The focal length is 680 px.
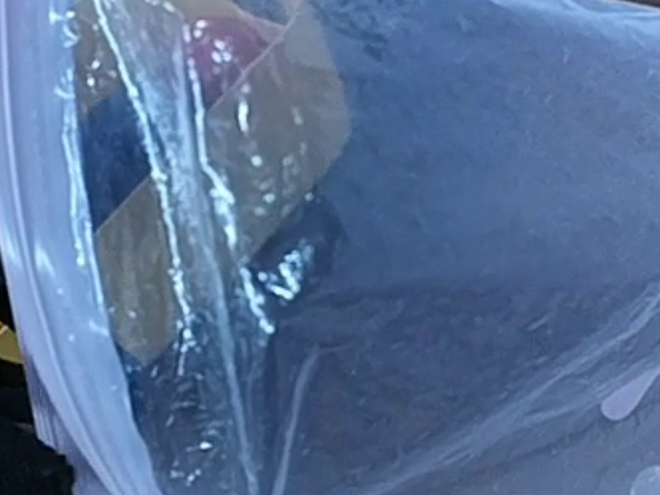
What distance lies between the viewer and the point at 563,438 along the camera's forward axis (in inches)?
11.47

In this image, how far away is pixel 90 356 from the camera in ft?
0.370

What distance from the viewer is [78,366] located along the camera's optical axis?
0.112m

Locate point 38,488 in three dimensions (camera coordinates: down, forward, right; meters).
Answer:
(0.043, 0.105, -0.049)

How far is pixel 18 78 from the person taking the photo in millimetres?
102

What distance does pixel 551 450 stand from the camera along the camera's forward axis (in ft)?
0.954

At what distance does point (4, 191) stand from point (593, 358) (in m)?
0.266

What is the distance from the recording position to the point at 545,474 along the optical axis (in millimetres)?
287

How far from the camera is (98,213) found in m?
0.115

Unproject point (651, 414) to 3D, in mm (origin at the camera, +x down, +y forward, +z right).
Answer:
(79, 286, 150)

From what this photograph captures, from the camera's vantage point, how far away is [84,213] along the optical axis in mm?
112

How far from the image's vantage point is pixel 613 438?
287 mm

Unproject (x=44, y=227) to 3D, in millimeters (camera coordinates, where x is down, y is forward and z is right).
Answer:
(-3, 108, -49)
